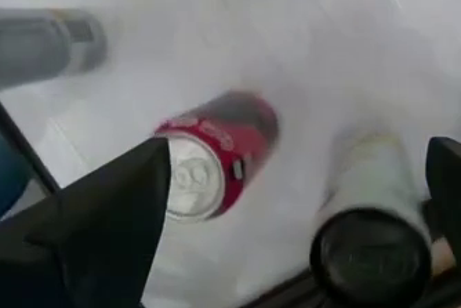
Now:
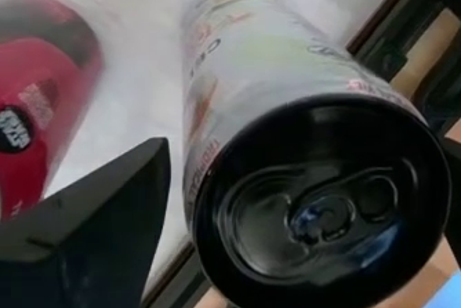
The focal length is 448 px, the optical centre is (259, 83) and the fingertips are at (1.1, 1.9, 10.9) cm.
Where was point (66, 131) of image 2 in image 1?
[252, 179]
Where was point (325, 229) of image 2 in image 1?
[367, 272]
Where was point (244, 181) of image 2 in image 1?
[338, 237]
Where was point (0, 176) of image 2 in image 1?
[227, 188]
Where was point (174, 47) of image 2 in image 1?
[324, 151]
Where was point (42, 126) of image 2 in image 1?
[246, 172]
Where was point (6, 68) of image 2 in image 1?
[242, 139]
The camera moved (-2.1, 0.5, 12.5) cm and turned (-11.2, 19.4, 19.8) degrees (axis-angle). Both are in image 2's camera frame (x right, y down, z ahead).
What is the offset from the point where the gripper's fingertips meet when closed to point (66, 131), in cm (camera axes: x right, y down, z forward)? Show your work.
Same point in image 1: (252, 179)
Lens distortion: small
With the camera's turn undone = (252, 179) rotated by (11.2, -19.4, -19.8) degrees = (118, 117)
Parallax in x = 118 - 66 = 52 px
Pixels from centre = 118 - 259 = -141 px
Depth = (focal length * move right - pixels from centre * move ahead) / parallax = (448 * (-2.1) - (-141) * 12.5) / 52 = (-940.8 - (-1762.5)) / 52 = 821.7 / 52 = 15.8 cm
Right of the camera = (x - centre x) * depth / focal length = (66 - 259) * 15.8 / 448 = -6.8 cm
Down from the camera = (y - centre y) * depth / focal length = (131 - 83) * 15.8 / 448 = 1.7 cm
From the fingertips = (right, down, depth) - fingertips = (-6.8, 1.7, 15.8) - (1.1, 1.9, 10.9) = (-7.9, -0.2, 4.9) cm
Between the fingers? no
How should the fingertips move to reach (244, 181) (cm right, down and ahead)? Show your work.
Same point in image 1: (338, 237)
Lens distortion: small
With the camera's turn undone = (338, 237) rotated by (11.2, -19.4, -19.8) degrees = (218, 135)
Parallax in y = 135 - 181 = -46 px
Pixels from centre = 135 - 83 = 52 px
Depth = (focal length * move down - pixels from centre * move ahead) / parallax = (448 * 0.5 - 52 * 12.5) / (-46) = (224 - 650) / (-46) = -426 / (-46) = 9.3 cm
Right of the camera = (x - centre x) * depth / focal length = (244 - 259) * 9.3 / 448 = -0.3 cm
Down from the camera = (y - centre y) * depth / focal length = (181 - 83) * 9.3 / 448 = 2.0 cm
From the fingertips = (right, down, depth) - fingertips = (-0.3, 2.0, 9.3) - (1.1, 1.9, 10.9) = (-1.4, 0.1, -1.6) cm
Between the fingers? yes
